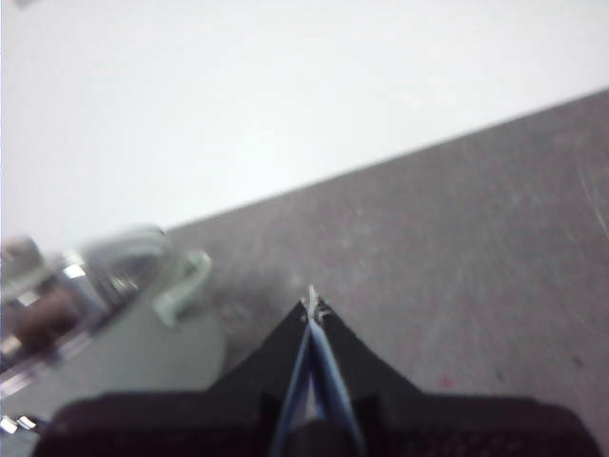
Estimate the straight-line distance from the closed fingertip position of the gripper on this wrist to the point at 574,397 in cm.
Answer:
23.6

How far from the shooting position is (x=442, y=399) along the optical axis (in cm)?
5.8

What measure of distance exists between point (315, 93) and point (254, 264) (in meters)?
0.321

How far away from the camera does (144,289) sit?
1.096 feet

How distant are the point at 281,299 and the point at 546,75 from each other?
560 mm

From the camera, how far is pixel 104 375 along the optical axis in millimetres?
299

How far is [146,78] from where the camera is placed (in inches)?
29.96

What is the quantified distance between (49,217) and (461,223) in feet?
2.795

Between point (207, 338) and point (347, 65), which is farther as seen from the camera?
point (347, 65)

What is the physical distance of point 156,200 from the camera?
0.881m

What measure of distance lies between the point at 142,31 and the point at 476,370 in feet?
2.355

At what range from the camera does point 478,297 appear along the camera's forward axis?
391 millimetres

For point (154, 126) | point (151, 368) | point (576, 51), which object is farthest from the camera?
point (154, 126)

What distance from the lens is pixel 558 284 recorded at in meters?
0.369

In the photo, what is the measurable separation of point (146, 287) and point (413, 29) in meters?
0.574

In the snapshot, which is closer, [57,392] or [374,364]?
[374,364]

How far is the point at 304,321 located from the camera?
111 millimetres

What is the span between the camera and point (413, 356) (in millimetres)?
358

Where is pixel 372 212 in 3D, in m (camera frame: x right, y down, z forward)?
(0.089, -0.021, 0.633)

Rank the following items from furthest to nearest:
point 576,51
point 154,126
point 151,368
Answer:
1. point 154,126
2. point 576,51
3. point 151,368

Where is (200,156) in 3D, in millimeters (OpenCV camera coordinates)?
(-215, -136, 825)

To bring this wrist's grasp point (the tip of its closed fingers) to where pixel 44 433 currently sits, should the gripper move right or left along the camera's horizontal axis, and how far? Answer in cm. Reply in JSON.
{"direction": "left", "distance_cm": 3.3}

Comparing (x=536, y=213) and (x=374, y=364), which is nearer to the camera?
(x=374, y=364)

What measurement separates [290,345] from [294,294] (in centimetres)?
41.8

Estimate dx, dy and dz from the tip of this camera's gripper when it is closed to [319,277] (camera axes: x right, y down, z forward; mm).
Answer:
(9, 36, 394)

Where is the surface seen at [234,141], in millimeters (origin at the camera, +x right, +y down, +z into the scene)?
(-145, -160, 803)

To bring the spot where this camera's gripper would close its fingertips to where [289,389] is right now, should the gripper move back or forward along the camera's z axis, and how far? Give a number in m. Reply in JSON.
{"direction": "back", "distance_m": 0.051}
